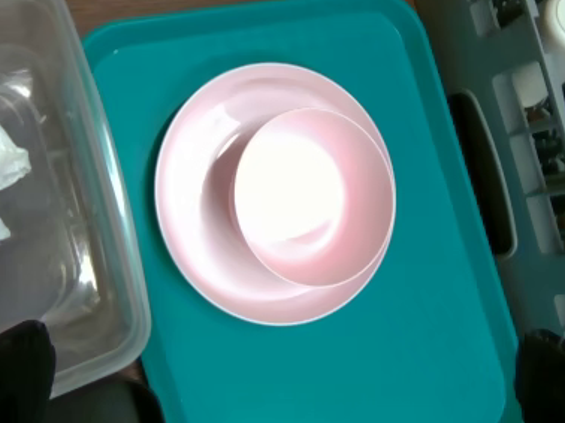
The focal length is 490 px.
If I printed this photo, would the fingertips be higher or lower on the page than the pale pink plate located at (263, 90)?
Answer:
lower
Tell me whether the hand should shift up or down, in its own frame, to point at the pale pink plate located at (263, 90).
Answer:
down
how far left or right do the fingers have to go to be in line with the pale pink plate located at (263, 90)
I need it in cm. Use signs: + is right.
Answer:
-1.7
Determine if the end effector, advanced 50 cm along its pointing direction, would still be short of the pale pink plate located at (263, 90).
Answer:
no
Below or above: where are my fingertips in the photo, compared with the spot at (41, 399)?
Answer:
above
